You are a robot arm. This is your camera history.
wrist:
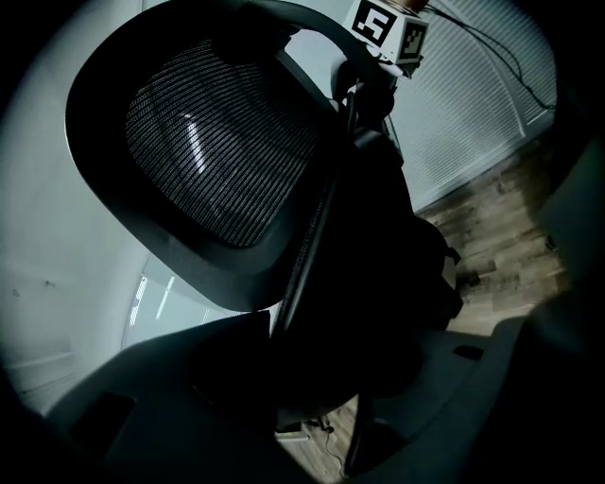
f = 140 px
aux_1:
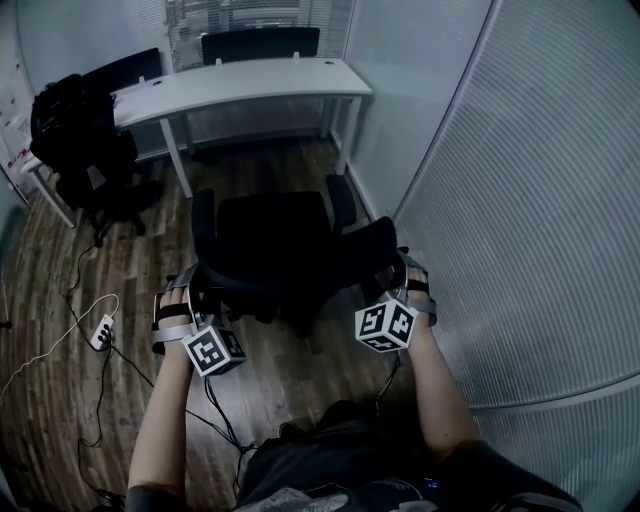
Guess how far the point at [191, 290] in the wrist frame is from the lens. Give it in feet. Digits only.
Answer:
4.6
